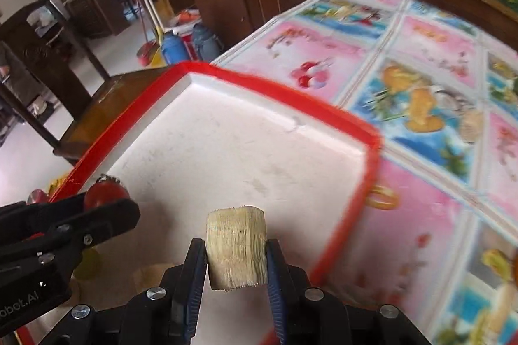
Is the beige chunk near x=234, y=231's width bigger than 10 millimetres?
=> yes
